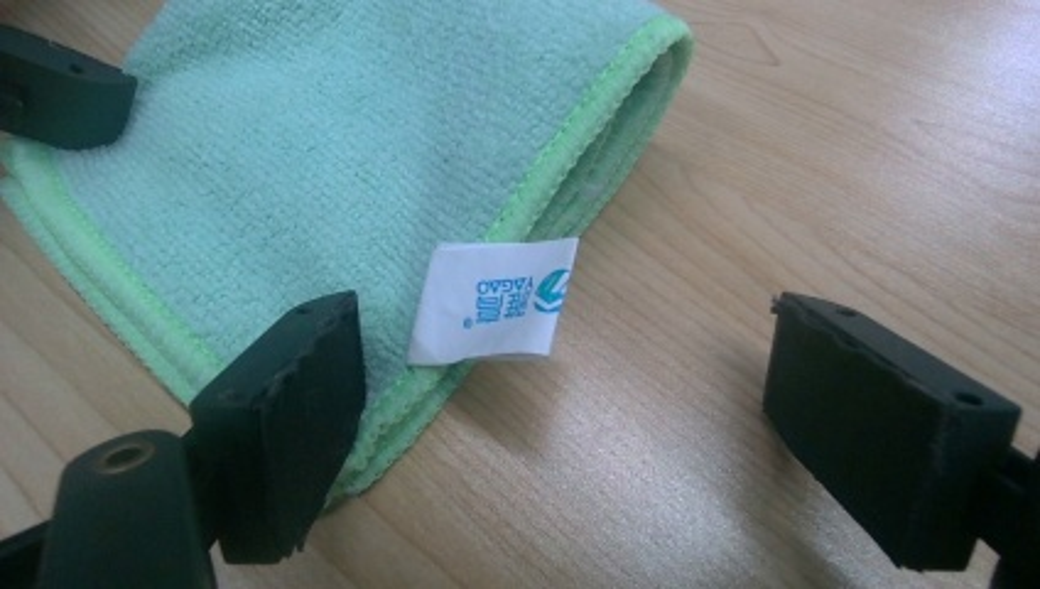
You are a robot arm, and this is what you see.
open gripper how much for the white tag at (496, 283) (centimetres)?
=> 2.3 centimetres
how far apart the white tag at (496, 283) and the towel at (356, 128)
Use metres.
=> 0.046 metres
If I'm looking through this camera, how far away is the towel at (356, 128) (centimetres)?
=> 10.4 centimetres
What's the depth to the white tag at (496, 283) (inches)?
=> 3.3 inches
